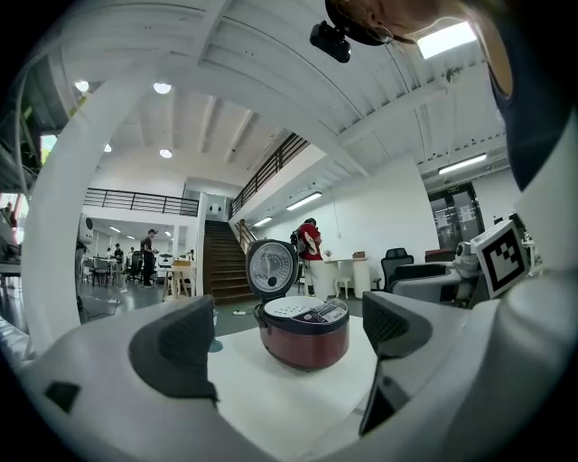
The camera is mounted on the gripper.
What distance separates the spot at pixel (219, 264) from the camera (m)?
3.286m
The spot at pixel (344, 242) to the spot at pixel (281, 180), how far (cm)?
200.4cm
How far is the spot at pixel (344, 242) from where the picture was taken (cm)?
295.7cm
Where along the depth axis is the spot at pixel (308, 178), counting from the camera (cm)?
256.1cm
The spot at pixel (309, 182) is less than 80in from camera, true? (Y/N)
N
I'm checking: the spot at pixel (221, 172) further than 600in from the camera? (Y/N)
N
